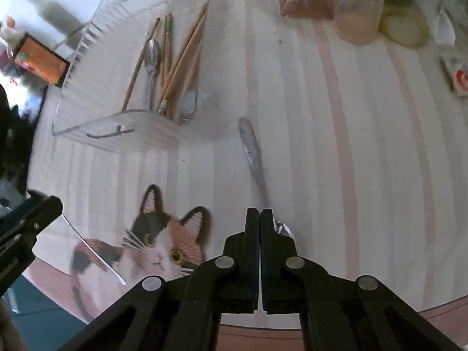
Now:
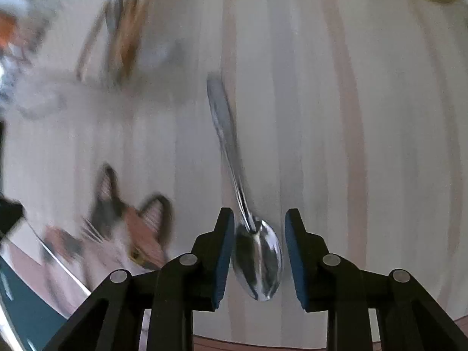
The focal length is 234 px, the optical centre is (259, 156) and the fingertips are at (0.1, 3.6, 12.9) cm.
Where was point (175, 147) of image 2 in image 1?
[213, 171]
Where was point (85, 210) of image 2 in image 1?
[128, 223]
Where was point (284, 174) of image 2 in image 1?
[296, 190]
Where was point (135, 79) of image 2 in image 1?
[178, 116]
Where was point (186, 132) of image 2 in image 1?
[222, 159]
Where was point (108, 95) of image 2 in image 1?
[152, 129]
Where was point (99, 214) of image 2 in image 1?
[143, 225]
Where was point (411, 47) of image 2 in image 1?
[388, 89]
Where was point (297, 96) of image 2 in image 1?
[304, 132]
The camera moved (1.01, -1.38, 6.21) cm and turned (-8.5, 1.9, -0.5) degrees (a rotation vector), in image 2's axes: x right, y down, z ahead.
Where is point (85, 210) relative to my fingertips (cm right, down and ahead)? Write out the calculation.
In image 1: (128, 223)
Lens distortion: too large to triangulate
Depth ≈ 18.9 cm
Right of the camera ≈ -18.1 cm
Down from the camera ≈ 5.7 cm
Offset = (right, down, depth) - fingertips = (-18.1, 5.7, 18.9) - (0.1, 3.6, 12.9) = (-18.2, 2.1, 6.0) cm
Is that point where the fingertips would close? no
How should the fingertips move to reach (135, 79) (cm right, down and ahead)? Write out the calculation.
In image 1: (178, 116)
Lens distortion: too large to triangulate
Depth ≈ 18.7 cm
Right of the camera ≈ -11.4 cm
Down from the camera ≈ -7.1 cm
Offset = (right, down, depth) - fingertips = (-11.4, -7.1, 18.7) - (0.1, 3.6, 12.9) = (-11.5, -10.7, 5.8) cm
Is that point where the fingertips would close? no
